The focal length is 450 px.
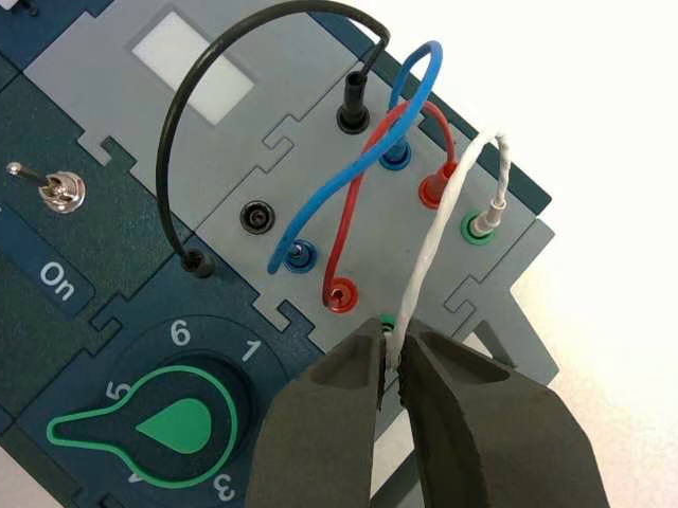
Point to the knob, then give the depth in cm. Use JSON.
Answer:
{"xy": [157, 427], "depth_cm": 15.7}

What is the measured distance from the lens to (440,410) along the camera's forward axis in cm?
8.9

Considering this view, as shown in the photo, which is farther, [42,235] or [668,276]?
[668,276]

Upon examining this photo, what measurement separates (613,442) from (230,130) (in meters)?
0.272

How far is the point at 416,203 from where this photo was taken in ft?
0.599

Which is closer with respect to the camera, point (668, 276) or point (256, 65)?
point (256, 65)

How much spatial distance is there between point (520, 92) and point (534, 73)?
1.6cm

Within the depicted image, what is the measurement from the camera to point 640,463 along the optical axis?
254 mm

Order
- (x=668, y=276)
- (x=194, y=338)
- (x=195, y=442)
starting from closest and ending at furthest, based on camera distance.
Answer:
(x=195, y=442), (x=194, y=338), (x=668, y=276)

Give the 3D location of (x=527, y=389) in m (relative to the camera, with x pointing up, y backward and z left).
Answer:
(-0.026, -0.083, -0.035)

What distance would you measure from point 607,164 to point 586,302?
0.287 feet

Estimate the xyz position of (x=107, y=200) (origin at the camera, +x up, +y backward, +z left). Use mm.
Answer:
(22, -186, 93)

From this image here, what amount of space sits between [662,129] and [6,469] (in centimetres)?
44.1

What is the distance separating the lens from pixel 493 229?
0.571ft

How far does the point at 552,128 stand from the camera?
273 millimetres

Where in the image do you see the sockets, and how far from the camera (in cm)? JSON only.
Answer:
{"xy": [259, 217], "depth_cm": 18.3}

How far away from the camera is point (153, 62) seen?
191mm

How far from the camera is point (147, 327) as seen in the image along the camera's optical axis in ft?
0.595

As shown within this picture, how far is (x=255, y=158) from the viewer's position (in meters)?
0.186
